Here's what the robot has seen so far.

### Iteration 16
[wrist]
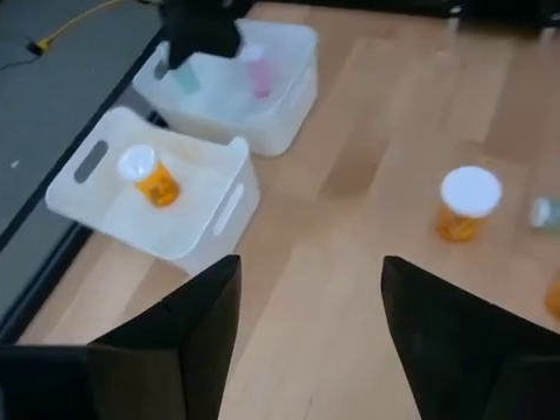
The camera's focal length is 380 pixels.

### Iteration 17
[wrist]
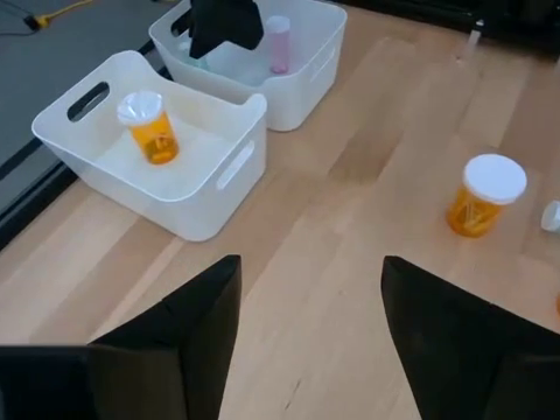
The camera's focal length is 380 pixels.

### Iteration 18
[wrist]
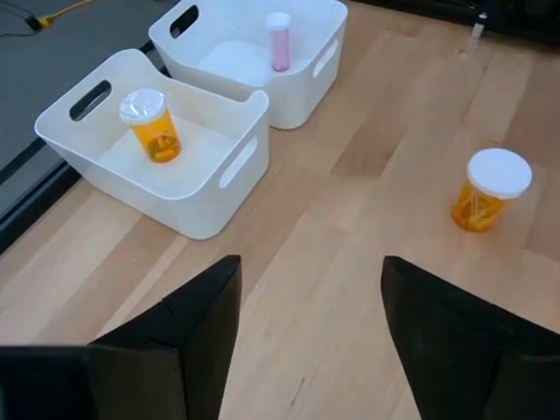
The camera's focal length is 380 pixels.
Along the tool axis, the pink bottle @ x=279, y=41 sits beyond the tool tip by 39.5 cm.
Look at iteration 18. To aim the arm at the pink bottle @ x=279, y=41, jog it 0.8 cm left and 9.5 cm up.
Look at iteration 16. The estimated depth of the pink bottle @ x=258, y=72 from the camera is 47.1 cm.
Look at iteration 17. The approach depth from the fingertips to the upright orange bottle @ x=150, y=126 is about 27.5 cm.
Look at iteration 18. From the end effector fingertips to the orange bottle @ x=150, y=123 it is 30.2 cm.
